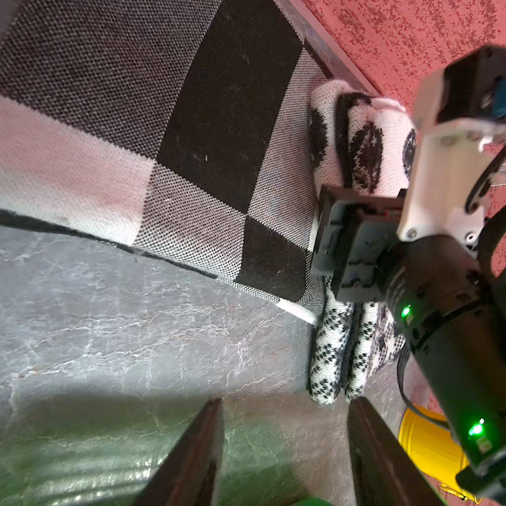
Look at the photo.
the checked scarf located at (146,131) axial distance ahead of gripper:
12.7 centimeters.
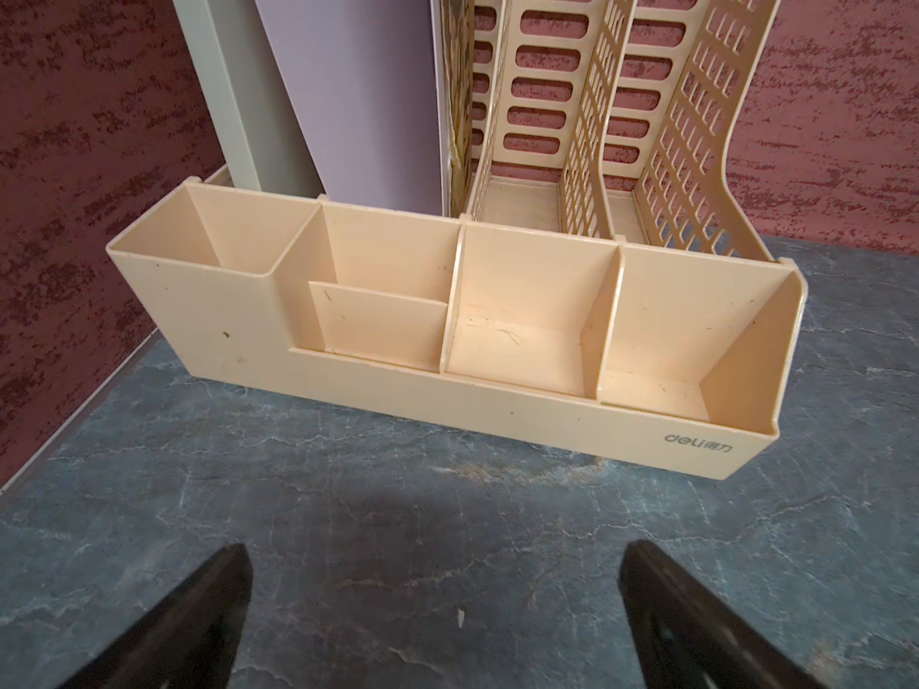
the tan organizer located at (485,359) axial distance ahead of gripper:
13.7 centimeters.
